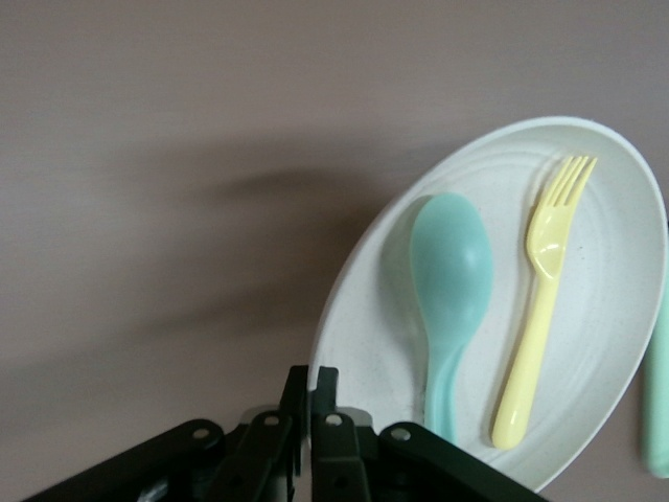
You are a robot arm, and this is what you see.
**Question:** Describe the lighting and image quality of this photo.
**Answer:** The lighting is dim with soft shadows on the surface, and the image is slightly grainy.

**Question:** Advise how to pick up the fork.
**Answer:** Grip it by the handle.

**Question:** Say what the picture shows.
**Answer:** A black gripper is at the edge of a white plate holding a turquoise spoon and a yellow fork, with part of another turquoise object at the right edge.

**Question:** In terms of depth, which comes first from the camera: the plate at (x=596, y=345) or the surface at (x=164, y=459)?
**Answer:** the surface at (x=164, y=459)

